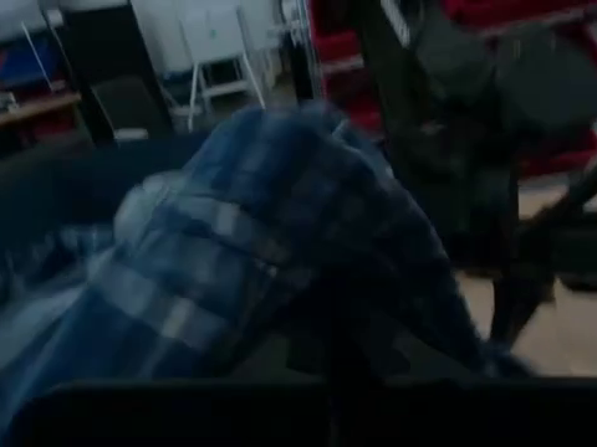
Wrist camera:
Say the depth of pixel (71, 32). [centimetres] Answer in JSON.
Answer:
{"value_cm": 277}
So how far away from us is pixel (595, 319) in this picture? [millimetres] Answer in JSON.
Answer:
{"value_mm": 400}
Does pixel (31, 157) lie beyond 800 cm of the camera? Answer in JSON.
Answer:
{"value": false}
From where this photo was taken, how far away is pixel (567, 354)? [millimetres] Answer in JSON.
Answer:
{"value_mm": 371}
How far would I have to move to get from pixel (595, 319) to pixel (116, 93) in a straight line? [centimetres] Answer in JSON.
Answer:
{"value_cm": 329}
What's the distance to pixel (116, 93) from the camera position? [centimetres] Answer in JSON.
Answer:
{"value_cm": 302}
